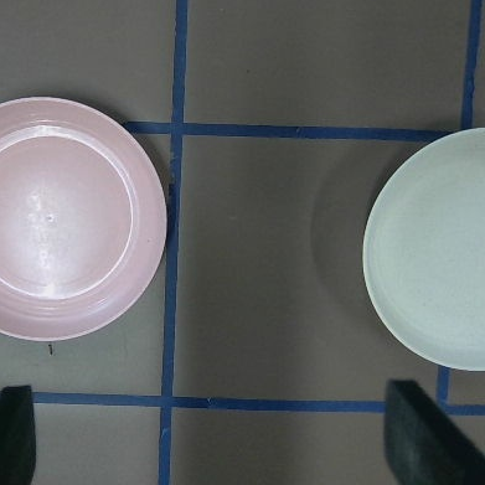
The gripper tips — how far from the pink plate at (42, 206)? Around 35.6 centimeters
